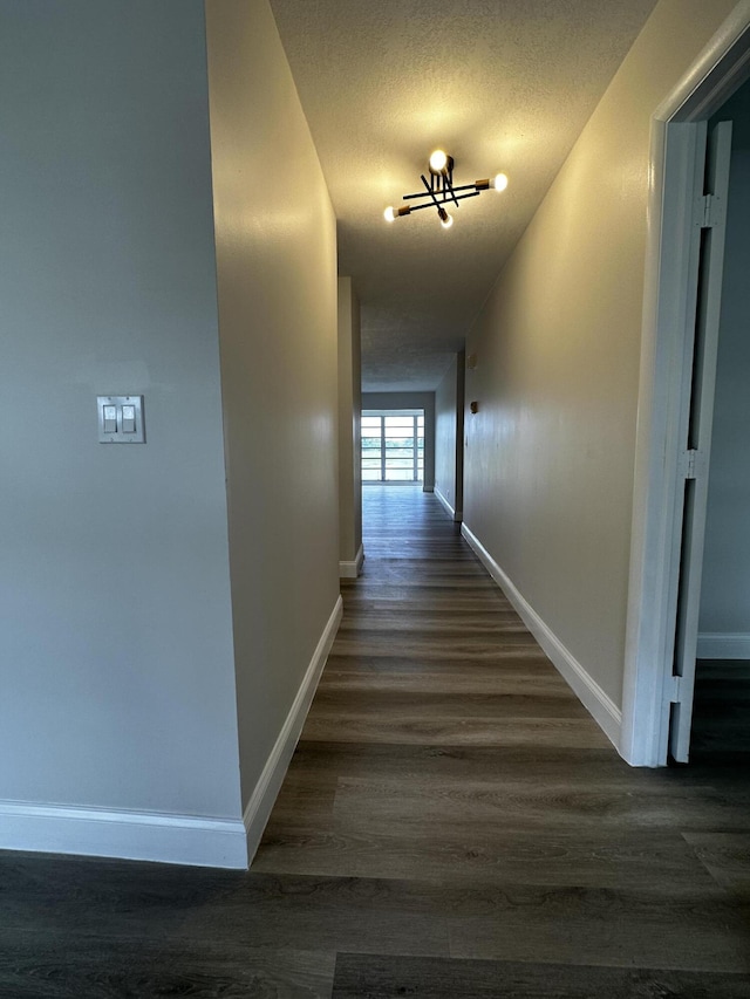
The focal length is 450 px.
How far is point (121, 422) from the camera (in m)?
1.139
